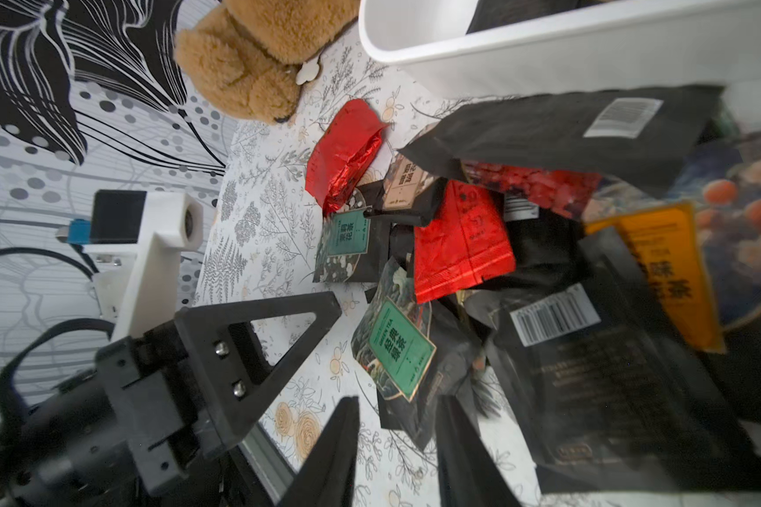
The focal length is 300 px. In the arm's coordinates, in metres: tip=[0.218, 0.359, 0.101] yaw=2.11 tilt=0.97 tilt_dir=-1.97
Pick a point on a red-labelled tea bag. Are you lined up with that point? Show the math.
Red-labelled tea bag: pixel (346, 149)
Going straight down, the gripper lands at: (499, 382)
Gap right in the picture ≈ -0.103 m
Gap up in the picture ≈ 0.156 m
Picture right, in the arm's axes = (cos(yaw), sin(yaw)) = (cos(2.11), sin(2.11)) = (-0.513, 0.858)
Picture up, in the arm's axes = (-sin(yaw), cos(yaw)) = (-0.858, -0.513)
Move = gap right × picture right + gap up × picture up = -0.103 × (-0.513, 0.858) + 0.156 × (-0.858, -0.513) = (-0.081, -0.168) m
New position = tip + move = (0.218, 0.359) + (-0.081, -0.168) = (0.137, 0.191) m
Length of the move = √((-0.081)² + (-0.168)²) = 0.187 m
Lined up (within 0.02 m)? 0.187 ≥ 0.02, so no
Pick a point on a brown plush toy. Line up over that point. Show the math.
Brown plush toy: pixel (273, 22)
Going straight down, the gripper lands at: (499, 382)
Gap right in the picture ≈ -0.169 m
Gap up in the picture ≈ 0.291 m
Picture right, in the arm's axes = (cos(yaw), sin(yaw)) = (cos(2.11), sin(2.11)) = (-0.513, 0.858)
Picture up, in the arm's axes = (-sin(yaw), cos(yaw)) = (-0.858, -0.513)
Move = gap right × picture right + gap up × picture up = -0.169 × (-0.513, 0.858) + 0.291 × (-0.858, -0.513) = (-0.163, -0.294) m
New position = tip + move = (0.218, 0.359) + (-0.163, -0.294) = (0.055, 0.065) m
Length of the move = √((-0.163)² + (-0.294)²) = 0.336 m
Lined up before the move (within 0.02 m)? 0.336 ≥ 0.02, so no
